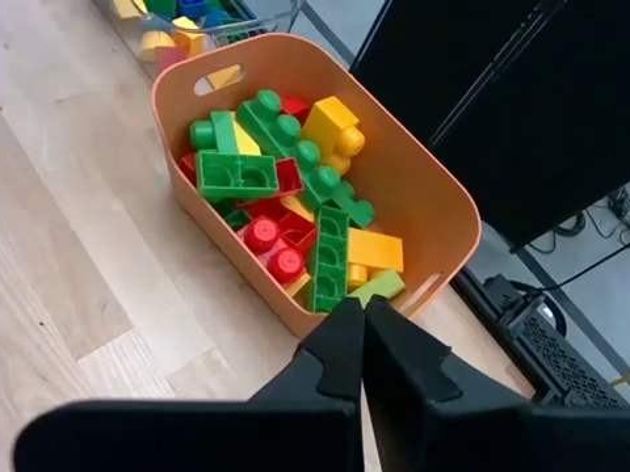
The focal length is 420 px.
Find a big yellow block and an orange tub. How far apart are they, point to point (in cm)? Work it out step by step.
Big yellow block: pixel (328, 130), depth ≈ 41.2 cm
Orange tub: pixel (424, 207), depth ≈ 41.5 cm
Gap across the image ≈ 12.0 cm
Depth gap = 41.5 − 41.2 = 0.3 cm
Straight-line distance = √(gap across the image² + depth gap²) = √(12.0² + 0.3²) = 12.0 cm
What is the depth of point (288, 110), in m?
0.433
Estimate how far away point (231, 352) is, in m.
0.371
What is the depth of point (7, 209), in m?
0.365
